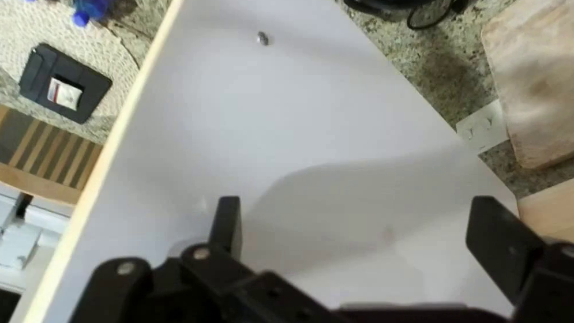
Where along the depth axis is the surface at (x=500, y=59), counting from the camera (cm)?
89.2
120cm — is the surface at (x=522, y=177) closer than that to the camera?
yep
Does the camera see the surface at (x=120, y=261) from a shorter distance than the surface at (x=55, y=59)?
yep
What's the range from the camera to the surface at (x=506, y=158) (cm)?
84.9
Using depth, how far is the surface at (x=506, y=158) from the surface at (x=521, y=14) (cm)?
30.0
